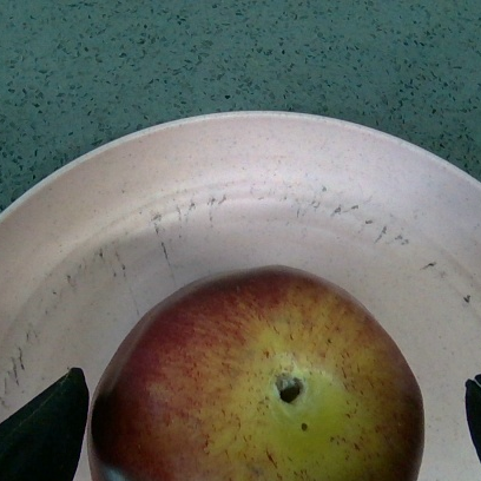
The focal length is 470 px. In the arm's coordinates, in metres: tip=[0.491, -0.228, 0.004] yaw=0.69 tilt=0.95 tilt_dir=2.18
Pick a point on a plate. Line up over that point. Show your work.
Plate: at (208, 177)
Spot straight below the gripper: (271, 388)
Error right in the picture ≈ -0.012 m
Error up in the picture ≈ 0.085 m
Picture right, in the arm's axes = (cos(yaw), sin(yaw)) = (cos(0.69), sin(0.69)) = (0.771, 0.637)
Picture up, in the arm's axes = (-sin(yaw), cos(yaw)) = (-0.637, 0.771)
Move = error right × picture right + error up × picture up = -0.012 × (0.771, 0.637) + 0.085 × (-0.637, 0.771) = (-0.063, 0.058) m
New position = tip + move = (0.491, -0.228) + (-0.063, 0.058) = (0.428, -0.170) m
Length of the move = √((-0.063)² + 0.058²) = 0.086 m
Already lined up (within 0.02 m)? 0.086 ≥ 0.02, so no
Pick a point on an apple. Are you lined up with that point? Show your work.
Apple: at (255, 413)
Spot straight below the gripper: (271, 388)
Error right in the picture ≈ -0.006 m
Error up in the picture ≈ -0.007 m
Picture right, in the arm's axes = (cos(yaw), sin(yaw)) = (cos(0.69), sin(0.69)) = (0.771, 0.637)
Picture up, in the arm's axes = (-sin(yaw), cos(yaw)) = (-0.637, 0.771)
Move = error right × picture right + error up × picture up = -0.006 × (0.771, 0.637) + (-0.007) × (-0.637, 0.771) = (0.000, -0.009) m
New position = tip + move = (0.491, -0.228) + (0.000, -0.009) = (0.491, -0.237) m
Length of the move = √(0.000² + (-0.009)²) = 0.009 m
Lined up (within 0.02 m)? 0.009 < 0.02, so yes
